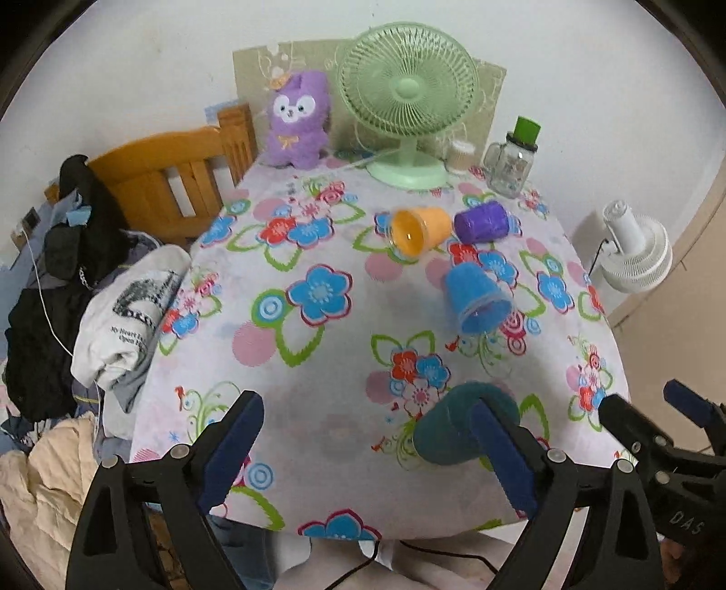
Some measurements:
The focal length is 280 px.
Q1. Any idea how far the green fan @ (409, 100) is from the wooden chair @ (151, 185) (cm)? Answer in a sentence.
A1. A straight line from the green fan @ (409, 100) to the wooden chair @ (151, 185) would be 73.9 cm long.

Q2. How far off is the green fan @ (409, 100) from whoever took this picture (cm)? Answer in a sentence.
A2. The image puts the green fan @ (409, 100) at a depth of 31.9 cm.

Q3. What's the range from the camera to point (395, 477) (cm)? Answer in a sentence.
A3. The scene depth at point (395, 477) is 24.2 cm.

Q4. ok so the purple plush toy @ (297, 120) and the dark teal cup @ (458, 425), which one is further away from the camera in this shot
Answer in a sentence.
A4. Seen from the camera, of the purple plush toy @ (297, 120) and the dark teal cup @ (458, 425) the further one is the purple plush toy.

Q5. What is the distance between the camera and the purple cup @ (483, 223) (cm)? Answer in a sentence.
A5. The range from the camera to the purple cup @ (483, 223) is 38.3 cm.

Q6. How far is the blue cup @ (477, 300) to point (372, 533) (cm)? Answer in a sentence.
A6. Measured in 3D, the distance from the blue cup @ (477, 300) to point (372, 533) is 26.2 cm.

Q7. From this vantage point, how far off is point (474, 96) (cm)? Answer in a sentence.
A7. Seen from the camera, point (474, 96) lies at a depth of 31.0 cm.

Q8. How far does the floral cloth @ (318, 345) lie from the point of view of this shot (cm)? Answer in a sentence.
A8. Along the camera's viewing axis, the floral cloth @ (318, 345) is 31.5 cm out.

